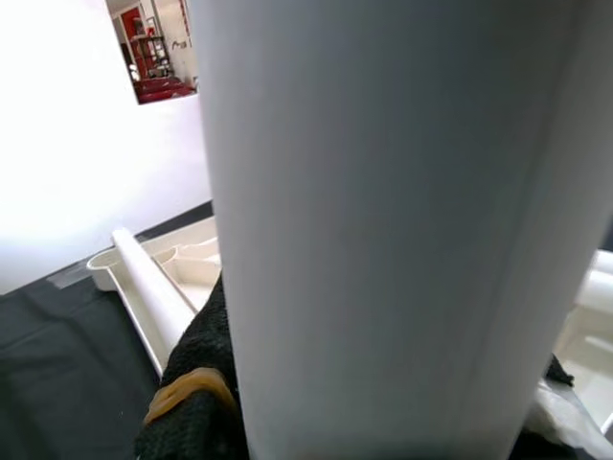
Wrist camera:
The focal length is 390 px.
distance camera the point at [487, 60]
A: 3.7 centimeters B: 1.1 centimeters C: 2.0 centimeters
A: 3.7 centimeters
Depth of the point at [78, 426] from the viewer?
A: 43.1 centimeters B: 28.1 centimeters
B: 28.1 centimeters
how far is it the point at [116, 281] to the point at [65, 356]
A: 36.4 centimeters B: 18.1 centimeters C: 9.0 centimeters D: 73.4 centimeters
C: 9.0 centimeters
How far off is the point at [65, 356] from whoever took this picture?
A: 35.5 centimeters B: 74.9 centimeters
A: 35.5 centimeters
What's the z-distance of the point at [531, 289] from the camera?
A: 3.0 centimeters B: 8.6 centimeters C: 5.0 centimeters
C: 5.0 centimeters
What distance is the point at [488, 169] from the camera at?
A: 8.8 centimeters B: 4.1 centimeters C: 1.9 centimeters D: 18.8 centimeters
B: 4.1 centimeters
